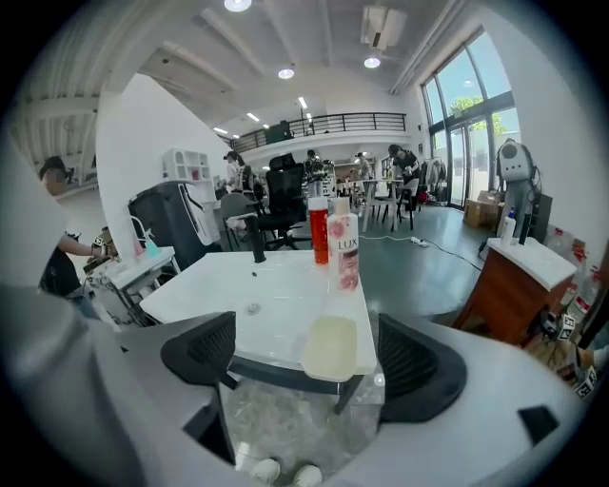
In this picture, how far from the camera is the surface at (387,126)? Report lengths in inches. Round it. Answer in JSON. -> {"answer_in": 169}
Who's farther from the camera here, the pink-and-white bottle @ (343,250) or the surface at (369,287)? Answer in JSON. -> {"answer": "surface at (369,287)"}
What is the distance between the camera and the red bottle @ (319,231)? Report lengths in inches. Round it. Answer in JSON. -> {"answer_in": 16}
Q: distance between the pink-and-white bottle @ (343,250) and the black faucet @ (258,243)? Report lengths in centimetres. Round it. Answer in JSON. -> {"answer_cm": 34}
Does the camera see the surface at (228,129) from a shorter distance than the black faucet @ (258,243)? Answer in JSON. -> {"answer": false}
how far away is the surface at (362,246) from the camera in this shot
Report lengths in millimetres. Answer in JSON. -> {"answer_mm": 1626}
